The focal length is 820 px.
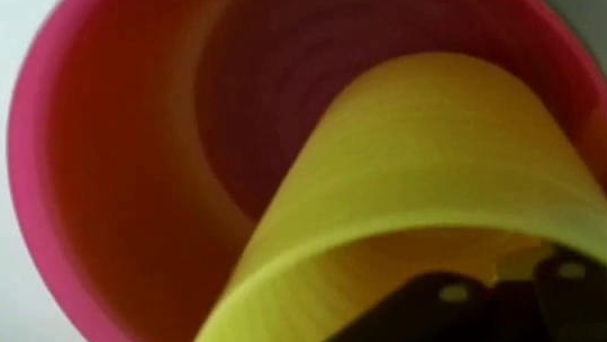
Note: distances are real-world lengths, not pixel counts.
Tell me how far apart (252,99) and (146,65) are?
0.088 ft

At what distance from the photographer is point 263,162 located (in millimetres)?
215

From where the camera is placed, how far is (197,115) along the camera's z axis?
0.208 m

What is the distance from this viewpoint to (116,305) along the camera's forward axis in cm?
18.7

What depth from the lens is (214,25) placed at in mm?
197

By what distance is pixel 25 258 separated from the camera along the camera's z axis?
25.2cm

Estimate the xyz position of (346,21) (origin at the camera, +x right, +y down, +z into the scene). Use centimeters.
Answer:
(1.0, -3.4, 19.0)

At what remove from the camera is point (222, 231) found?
0.215 meters

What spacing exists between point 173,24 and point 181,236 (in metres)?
0.051

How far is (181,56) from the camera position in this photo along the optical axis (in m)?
0.199

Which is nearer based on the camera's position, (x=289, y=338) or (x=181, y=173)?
(x=289, y=338)

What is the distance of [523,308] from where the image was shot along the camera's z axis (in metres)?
0.116

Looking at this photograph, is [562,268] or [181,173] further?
[181,173]

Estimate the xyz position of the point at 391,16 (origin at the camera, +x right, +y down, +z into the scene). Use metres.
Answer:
(0.020, -0.035, 0.187)

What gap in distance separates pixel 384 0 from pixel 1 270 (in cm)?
14.0

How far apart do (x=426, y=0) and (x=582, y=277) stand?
3.45 inches
